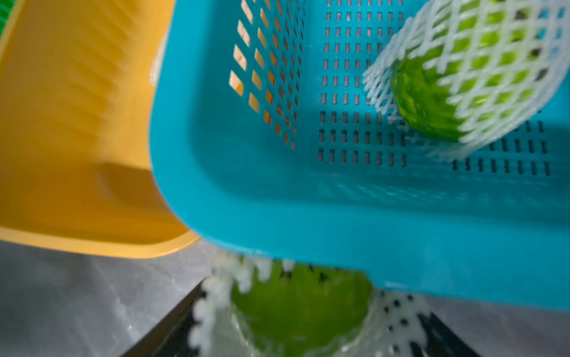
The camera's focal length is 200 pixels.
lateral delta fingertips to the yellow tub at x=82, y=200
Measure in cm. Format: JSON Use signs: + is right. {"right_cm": -15.0}
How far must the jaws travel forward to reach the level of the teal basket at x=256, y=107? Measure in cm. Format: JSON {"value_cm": 3.0}
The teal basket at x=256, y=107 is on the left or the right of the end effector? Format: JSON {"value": "left"}
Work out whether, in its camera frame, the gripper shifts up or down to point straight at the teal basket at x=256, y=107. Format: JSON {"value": "up"}
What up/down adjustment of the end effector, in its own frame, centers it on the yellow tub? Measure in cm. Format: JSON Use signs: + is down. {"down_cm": -1.0}
